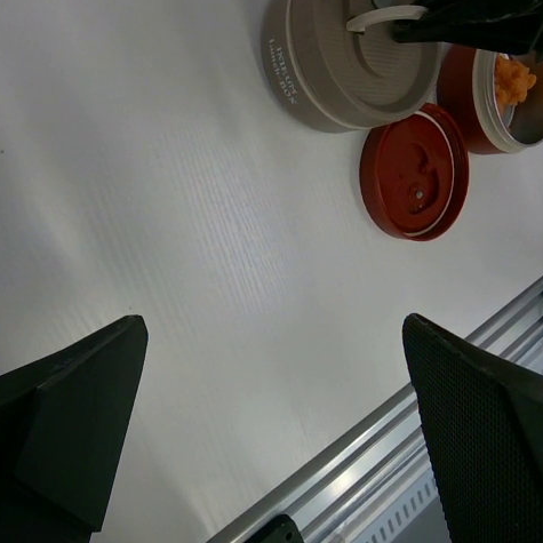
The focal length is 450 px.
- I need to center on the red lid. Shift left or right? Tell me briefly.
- Going by the photo, right.
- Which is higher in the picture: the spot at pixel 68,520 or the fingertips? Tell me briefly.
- In the picture, the fingertips appear higher than the spot at pixel 68,520.
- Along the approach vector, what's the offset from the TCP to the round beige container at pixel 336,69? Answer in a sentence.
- I'd say 19.0 centimetres.
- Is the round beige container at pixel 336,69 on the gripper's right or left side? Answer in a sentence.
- For the round beige container at pixel 336,69, it's right.
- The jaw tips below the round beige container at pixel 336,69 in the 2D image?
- Yes.
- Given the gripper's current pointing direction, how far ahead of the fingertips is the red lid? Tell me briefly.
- Still 24.1 centimetres.
